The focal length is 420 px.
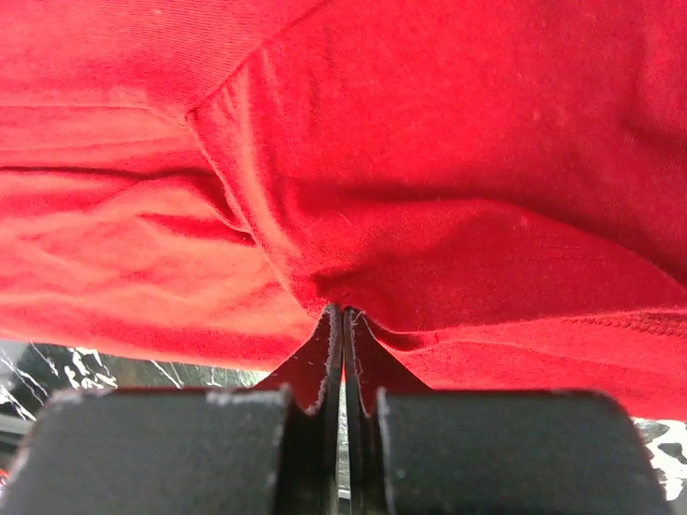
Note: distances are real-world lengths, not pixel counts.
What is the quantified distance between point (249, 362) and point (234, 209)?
0.301 feet

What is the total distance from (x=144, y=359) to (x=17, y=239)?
98mm

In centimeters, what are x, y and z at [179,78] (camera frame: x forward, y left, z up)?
(14.1, 5.7, 6.2)

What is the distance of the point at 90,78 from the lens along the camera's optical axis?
0.494ft

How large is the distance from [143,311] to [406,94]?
0.578ft

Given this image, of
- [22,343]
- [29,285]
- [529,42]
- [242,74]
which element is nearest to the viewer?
[529,42]

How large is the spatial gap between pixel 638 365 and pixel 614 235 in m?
0.059

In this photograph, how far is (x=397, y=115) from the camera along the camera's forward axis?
0.425 feet

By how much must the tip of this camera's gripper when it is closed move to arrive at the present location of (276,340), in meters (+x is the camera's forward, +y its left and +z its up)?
(0.058, 0.033, -0.019)

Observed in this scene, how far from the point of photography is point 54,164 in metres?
0.181

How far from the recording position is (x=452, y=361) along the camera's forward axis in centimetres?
18.3

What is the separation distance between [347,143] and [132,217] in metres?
0.105

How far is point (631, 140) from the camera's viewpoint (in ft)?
0.387

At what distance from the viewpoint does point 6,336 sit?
27.2 centimetres

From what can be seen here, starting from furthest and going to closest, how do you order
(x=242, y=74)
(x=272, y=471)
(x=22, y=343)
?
(x=22, y=343) > (x=242, y=74) > (x=272, y=471)

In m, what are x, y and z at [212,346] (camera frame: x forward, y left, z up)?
(0.220, 0.071, -0.044)

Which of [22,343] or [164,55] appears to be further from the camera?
[22,343]

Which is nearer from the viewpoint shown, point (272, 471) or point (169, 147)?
point (272, 471)

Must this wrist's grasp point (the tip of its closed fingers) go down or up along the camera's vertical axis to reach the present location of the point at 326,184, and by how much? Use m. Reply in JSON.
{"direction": "up", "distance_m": 0.046}

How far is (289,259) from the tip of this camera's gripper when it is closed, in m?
0.028

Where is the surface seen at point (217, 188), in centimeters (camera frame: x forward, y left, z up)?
(16.4, 5.1, 2.9)

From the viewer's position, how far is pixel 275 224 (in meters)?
0.148

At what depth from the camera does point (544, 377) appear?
7.03 inches

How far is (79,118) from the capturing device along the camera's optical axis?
16.0 centimetres

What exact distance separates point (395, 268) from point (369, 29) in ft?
0.243

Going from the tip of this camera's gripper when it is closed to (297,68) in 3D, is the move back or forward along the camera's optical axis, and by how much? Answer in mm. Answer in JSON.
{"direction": "back", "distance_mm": 18}
